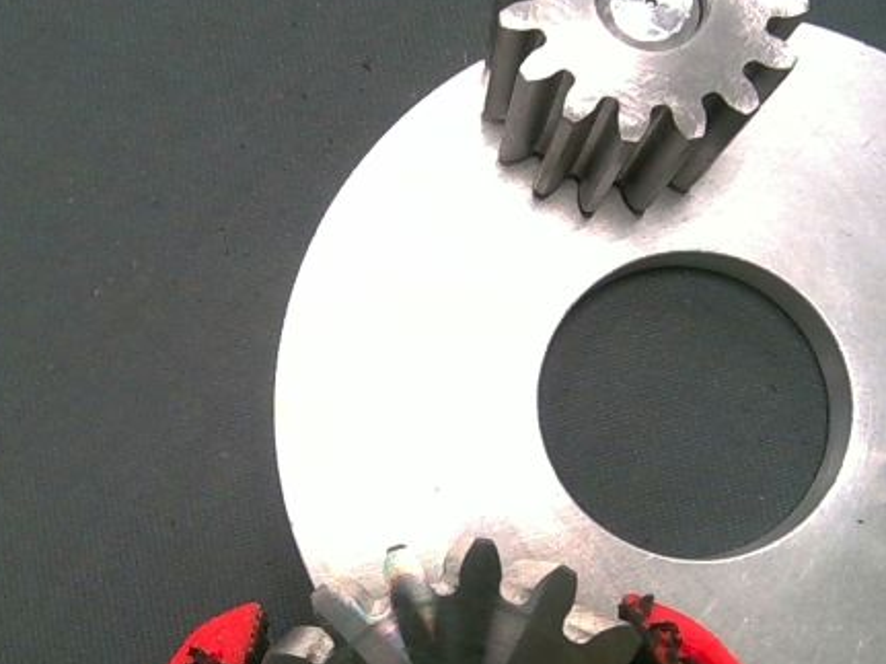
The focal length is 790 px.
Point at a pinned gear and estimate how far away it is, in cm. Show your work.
Position in the image: (646, 54)
Edges: (488, 79), (782, 79)
Size in pixels = 782 − 488 = 294 px
Actual size ≈ 4.3 cm
Depth = focal length × actual size / size in pixels = 790 × 4.3 / 294 = 11.6 cm
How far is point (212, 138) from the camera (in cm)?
14.4
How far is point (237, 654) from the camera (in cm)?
8.4
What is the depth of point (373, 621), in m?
0.08
